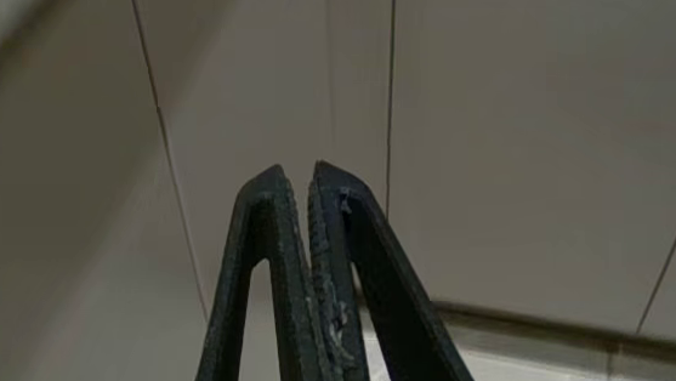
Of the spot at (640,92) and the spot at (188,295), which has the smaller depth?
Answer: the spot at (188,295)
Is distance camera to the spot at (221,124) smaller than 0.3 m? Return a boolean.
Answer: false
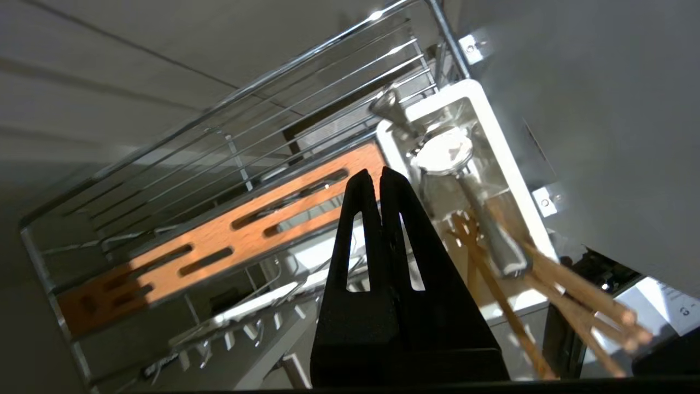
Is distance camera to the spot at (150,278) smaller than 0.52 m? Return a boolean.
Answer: true
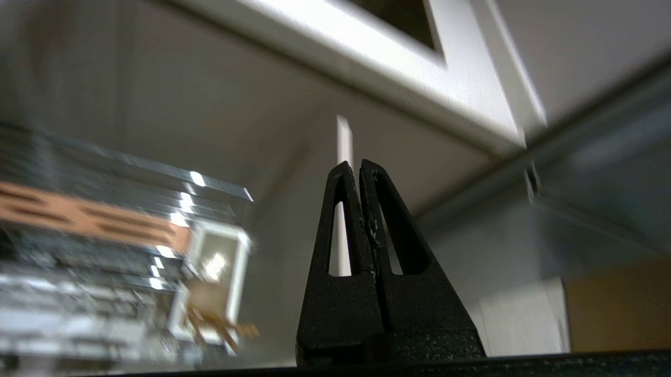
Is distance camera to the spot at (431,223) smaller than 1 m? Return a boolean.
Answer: true
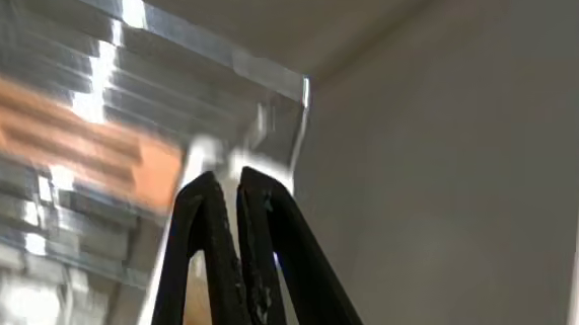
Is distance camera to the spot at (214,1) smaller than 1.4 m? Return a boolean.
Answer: true
